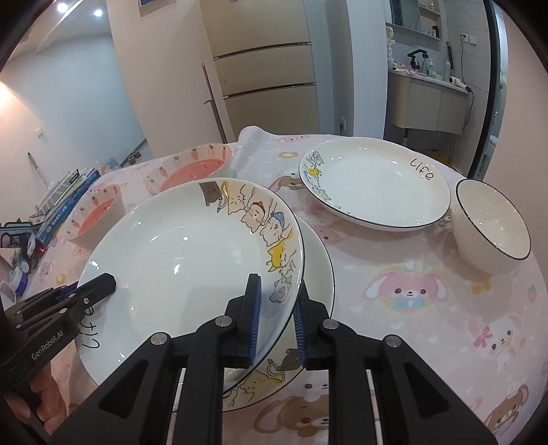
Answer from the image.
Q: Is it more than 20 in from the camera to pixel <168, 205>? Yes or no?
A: No
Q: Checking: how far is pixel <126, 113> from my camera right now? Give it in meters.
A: 2.411 m, roughly.
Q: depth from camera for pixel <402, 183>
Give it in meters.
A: 0.257 m or so.
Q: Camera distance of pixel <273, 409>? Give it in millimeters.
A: 109 mm.
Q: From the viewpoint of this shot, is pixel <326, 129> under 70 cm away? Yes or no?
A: No
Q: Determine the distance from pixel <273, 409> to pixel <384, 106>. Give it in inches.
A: 58.6 in or so.
